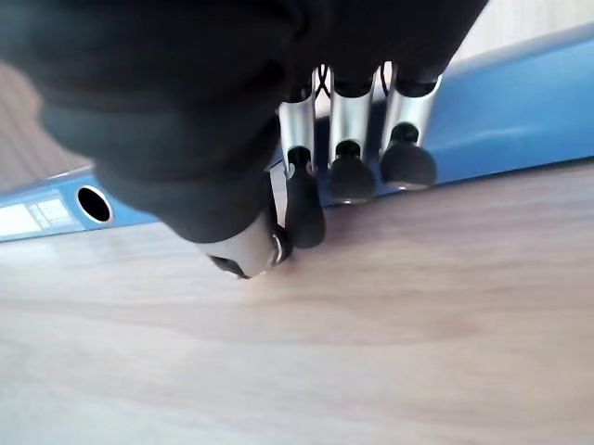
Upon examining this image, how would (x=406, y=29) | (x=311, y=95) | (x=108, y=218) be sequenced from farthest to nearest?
1. (x=108, y=218)
2. (x=311, y=95)
3. (x=406, y=29)

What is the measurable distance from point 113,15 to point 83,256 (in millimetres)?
226

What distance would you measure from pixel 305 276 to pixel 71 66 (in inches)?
4.23

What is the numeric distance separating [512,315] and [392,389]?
45 mm

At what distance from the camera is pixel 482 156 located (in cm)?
13.8

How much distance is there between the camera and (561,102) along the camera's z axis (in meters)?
0.119

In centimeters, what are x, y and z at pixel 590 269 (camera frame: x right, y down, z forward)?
(10.1, 1.0, 9.5)

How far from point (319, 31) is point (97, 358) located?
14.6 cm

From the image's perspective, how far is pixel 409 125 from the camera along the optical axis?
0.116 m

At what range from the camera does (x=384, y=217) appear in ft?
0.494

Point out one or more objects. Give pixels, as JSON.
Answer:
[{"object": "blue folder", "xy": [521, 112]}]

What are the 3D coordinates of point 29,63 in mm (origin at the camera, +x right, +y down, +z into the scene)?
(-37, -25, 42)

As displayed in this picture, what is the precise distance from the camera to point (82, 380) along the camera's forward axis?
0.400ft

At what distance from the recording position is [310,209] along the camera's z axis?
4.89 inches

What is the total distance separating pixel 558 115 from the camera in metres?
0.122

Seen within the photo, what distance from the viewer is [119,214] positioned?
0.740 ft

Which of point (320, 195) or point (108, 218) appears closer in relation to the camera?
point (320, 195)

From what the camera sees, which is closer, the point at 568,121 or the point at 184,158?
the point at 184,158
